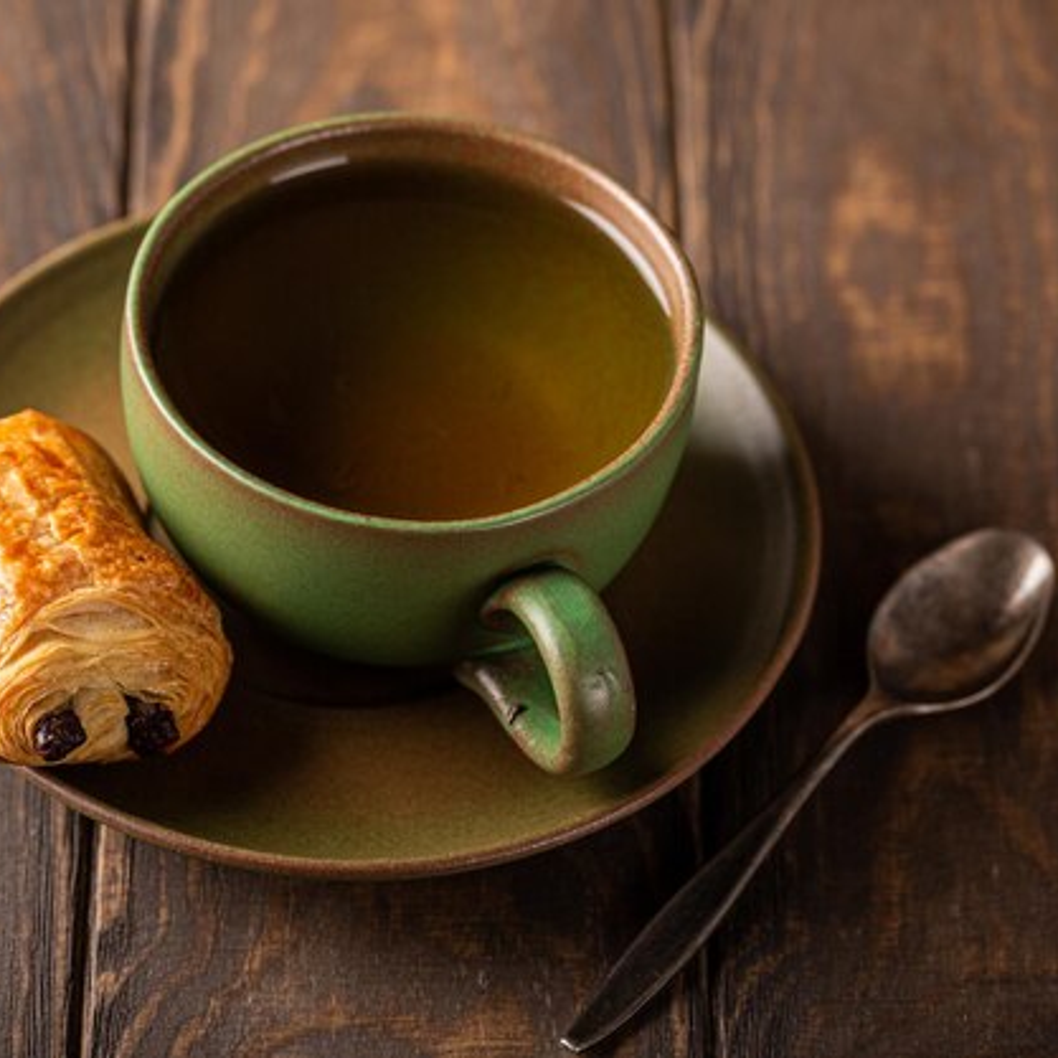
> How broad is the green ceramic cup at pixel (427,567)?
about 85 millimetres
